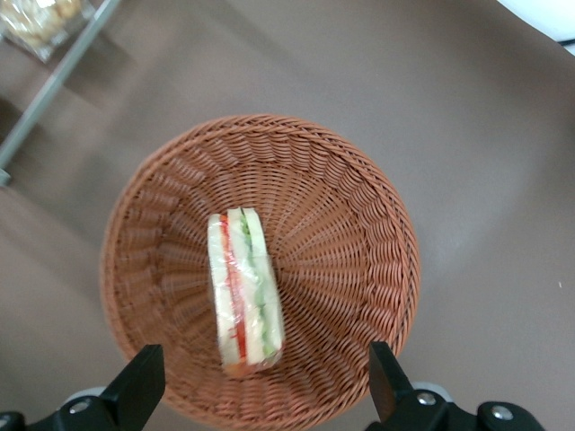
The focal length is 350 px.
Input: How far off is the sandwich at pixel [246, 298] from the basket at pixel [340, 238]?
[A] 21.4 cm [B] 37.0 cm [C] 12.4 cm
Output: C
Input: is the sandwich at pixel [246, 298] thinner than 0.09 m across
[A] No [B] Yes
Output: B
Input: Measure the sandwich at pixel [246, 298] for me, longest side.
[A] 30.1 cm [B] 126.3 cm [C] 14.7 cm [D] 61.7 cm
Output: C
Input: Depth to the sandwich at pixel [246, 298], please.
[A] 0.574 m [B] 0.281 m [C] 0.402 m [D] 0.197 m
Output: B
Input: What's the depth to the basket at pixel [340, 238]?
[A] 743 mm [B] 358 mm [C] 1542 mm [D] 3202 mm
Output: B
